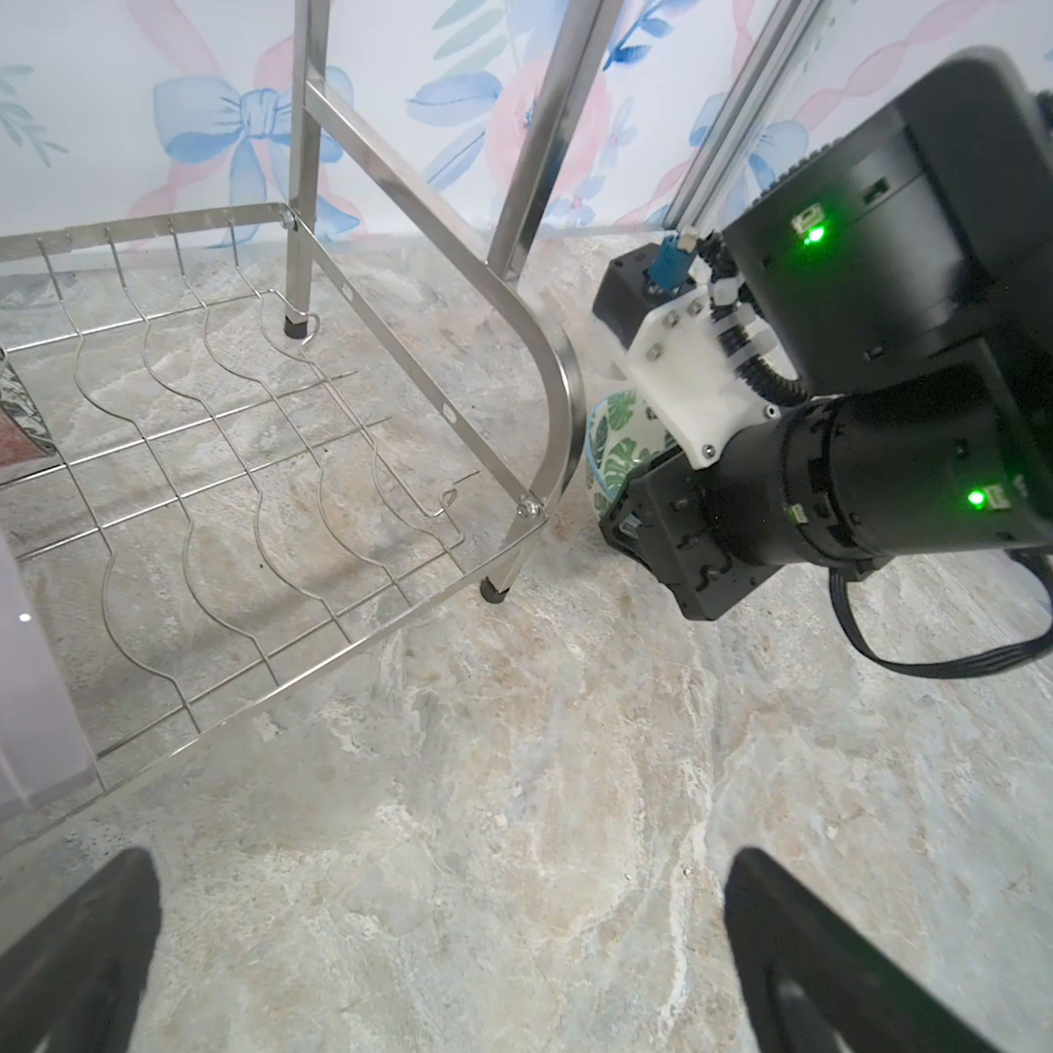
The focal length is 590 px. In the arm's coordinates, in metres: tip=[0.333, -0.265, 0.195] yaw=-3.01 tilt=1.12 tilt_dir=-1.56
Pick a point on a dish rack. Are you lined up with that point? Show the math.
Dish rack: at (173, 721)
Going straight down, the gripper lands at: (334, 963)
Offset right in the image ≈ -0.081 m
Offset up in the image ≈ 0.085 m
Image right, in the arm's axes = (cos(yaw), sin(yaw)) = (cos(-3.01), sin(-3.01)) = (-0.991, -0.131)
Image up, in the arm's axes = (-sin(yaw), cos(yaw)) = (0.131, -0.991)
Move = offset right * image right + offset up * image up = -0.081 * (-0.991, -0.131) + 0.085 * (0.131, -0.991) = (0.091, -0.074) m
Target = tip + move = (0.333, -0.265) + (0.091, -0.074) = (0.424, -0.339) m
Distance to move = sqrt(0.091^2 + (-0.074)^2) = 0.117 m
Lined up (within 0.02 m)? 0.117 >= 0.02, so no
